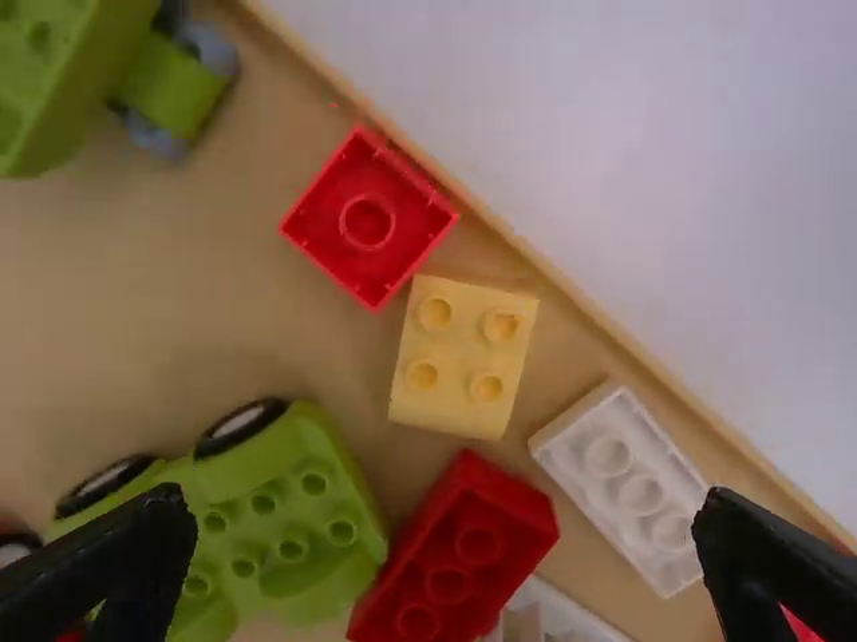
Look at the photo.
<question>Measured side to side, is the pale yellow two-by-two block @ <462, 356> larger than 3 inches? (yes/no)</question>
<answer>no</answer>
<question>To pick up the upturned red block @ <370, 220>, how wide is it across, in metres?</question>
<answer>I'd estimate 0.031 metres.</answer>
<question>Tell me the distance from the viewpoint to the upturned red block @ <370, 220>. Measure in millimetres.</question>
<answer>125 millimetres or so.</answer>
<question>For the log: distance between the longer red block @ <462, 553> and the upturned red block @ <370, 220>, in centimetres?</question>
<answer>Roughly 9.4 centimetres.</answer>
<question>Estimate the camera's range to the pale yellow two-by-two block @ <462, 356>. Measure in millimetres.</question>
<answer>It's roughly 132 millimetres from the lens.</answer>
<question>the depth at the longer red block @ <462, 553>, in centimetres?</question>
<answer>Roughly 14.5 centimetres.</answer>
